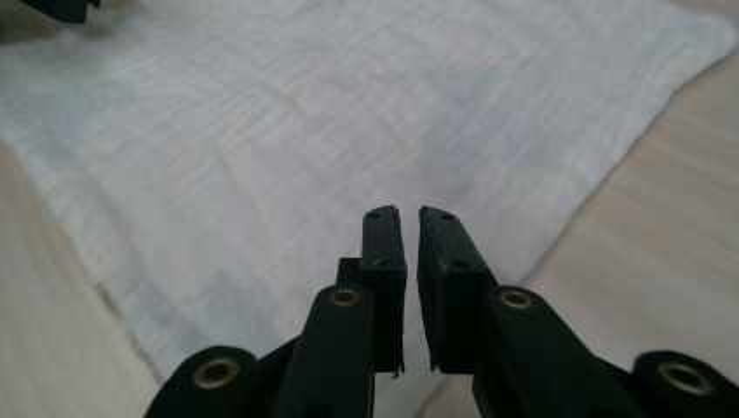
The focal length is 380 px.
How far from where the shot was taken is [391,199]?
0.16 metres

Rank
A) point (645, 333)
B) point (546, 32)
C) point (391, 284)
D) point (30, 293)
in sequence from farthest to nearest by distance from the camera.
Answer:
point (546, 32) > point (30, 293) > point (645, 333) > point (391, 284)

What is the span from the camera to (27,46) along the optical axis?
0.755 ft

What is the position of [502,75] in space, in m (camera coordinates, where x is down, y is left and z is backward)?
(-0.066, -0.066, -0.187)

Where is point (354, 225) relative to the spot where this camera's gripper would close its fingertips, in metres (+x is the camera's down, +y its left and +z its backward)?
(0.000, 0.014, -0.039)

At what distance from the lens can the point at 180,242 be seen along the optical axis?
0.15 metres

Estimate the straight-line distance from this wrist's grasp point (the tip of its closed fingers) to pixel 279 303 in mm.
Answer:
56

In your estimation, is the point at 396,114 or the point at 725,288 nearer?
the point at 725,288

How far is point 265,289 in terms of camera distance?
0.461ft

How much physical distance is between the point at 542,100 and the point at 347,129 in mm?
93

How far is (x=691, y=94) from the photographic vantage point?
0.17 metres

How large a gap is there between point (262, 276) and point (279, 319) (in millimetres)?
19

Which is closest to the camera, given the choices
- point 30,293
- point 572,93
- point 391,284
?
point 391,284

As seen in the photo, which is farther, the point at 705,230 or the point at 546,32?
the point at 546,32

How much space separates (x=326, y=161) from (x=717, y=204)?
0.15 metres

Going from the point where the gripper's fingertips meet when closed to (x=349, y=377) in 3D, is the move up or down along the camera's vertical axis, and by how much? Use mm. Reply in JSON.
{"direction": "down", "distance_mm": 16}

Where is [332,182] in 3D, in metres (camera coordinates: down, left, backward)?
(-0.011, 0.016, -0.163)

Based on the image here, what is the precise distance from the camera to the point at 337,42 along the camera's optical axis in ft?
0.68

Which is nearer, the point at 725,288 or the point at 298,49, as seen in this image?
the point at 725,288

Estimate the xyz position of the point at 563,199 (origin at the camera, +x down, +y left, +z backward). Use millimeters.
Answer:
(-4, -78, -150)

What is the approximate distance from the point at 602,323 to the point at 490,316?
0.276 ft

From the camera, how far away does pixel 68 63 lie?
21.8cm

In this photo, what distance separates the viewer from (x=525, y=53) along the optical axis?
19.4 centimetres

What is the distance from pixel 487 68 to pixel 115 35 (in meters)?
0.22

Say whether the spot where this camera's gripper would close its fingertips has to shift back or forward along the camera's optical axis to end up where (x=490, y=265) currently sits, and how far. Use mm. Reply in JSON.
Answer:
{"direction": "forward", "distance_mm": 26}

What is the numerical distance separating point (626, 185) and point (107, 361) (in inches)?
8.13

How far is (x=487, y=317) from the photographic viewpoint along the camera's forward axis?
68 mm
